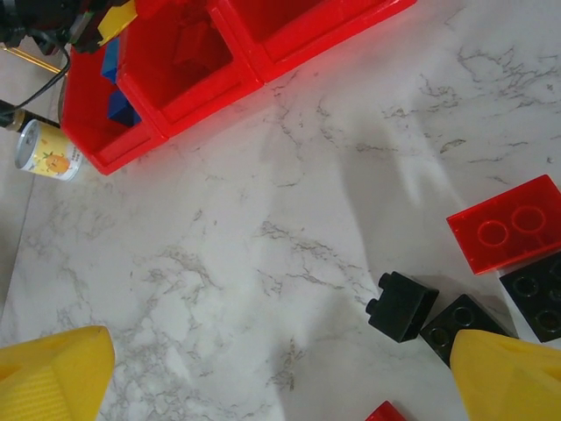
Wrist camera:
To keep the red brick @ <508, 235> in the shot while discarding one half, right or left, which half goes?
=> left
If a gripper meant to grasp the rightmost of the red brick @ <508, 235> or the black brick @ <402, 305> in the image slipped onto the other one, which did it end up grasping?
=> the black brick
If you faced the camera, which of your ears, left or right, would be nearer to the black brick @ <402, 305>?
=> left
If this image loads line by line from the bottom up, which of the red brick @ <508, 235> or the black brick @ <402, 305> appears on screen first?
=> the black brick
